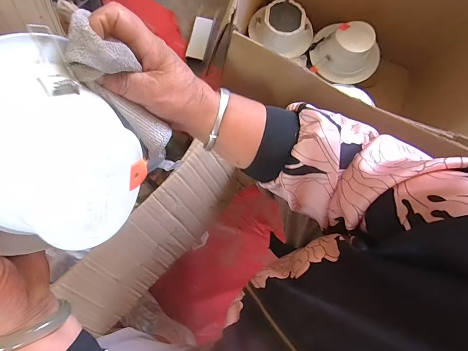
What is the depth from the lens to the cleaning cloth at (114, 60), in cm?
25.0
